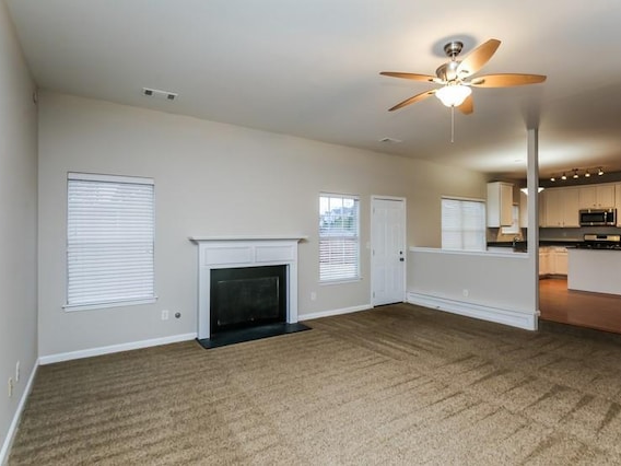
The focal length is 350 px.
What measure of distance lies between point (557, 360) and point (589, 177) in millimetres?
7470

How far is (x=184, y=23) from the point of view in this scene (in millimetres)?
2556

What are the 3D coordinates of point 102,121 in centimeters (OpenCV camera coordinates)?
(-233, -125, 405)

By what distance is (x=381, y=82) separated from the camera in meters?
3.47

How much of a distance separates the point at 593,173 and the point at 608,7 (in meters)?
7.61

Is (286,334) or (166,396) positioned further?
(286,334)

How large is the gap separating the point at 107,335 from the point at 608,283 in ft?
27.5

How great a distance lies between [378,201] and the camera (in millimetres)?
6413

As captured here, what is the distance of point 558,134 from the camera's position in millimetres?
5089

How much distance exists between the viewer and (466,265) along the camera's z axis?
5.77 metres

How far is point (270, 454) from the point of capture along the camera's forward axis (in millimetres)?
2198

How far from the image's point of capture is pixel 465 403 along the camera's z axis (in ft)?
9.15

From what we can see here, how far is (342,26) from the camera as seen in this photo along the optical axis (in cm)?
254

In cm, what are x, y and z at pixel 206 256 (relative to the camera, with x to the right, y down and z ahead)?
(-134, 30, 460)

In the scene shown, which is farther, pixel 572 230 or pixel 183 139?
pixel 572 230

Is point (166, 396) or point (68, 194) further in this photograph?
point (68, 194)

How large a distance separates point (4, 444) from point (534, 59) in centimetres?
474

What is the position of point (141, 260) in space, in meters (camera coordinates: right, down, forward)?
(-2.02, 0.33, 4.30)

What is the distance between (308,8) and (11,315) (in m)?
2.95

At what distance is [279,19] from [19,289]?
2846mm

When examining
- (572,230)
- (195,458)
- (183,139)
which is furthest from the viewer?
(572,230)

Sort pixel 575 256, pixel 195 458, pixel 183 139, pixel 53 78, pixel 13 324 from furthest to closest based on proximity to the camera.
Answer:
1. pixel 575 256
2. pixel 183 139
3. pixel 53 78
4. pixel 13 324
5. pixel 195 458

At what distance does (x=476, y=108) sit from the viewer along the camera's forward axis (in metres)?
4.17
